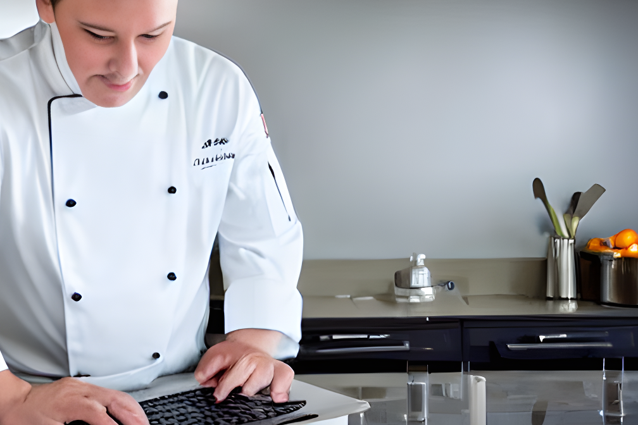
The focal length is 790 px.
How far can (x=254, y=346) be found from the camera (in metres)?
1.34

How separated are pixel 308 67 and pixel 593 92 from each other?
1.12 meters

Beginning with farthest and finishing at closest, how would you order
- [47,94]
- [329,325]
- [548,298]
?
[548,298] → [329,325] → [47,94]

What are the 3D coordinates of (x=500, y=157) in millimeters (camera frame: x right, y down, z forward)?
(711, -218, 3145)

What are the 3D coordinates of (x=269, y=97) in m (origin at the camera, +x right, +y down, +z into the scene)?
(-0.19, -0.45, 3.06)

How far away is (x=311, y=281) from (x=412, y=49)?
0.99 meters

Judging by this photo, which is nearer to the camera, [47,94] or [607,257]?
[47,94]

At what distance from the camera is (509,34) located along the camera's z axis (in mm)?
3115

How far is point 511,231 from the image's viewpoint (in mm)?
3156

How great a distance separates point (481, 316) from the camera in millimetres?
2637

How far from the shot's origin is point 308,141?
10.1 feet

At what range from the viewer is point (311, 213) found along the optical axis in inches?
122

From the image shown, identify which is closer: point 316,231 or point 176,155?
point 176,155

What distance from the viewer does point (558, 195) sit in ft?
10.4

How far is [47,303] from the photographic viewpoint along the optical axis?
4.69 feet

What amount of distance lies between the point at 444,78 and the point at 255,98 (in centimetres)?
165

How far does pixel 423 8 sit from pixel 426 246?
3.05 feet

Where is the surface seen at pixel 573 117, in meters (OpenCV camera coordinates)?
(1.00, -0.37, 3.16)

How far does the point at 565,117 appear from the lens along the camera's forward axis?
124 inches

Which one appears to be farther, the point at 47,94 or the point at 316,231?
the point at 316,231

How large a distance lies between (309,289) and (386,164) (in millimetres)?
579

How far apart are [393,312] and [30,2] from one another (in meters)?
1.57

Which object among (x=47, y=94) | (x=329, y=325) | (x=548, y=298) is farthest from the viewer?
(x=548, y=298)
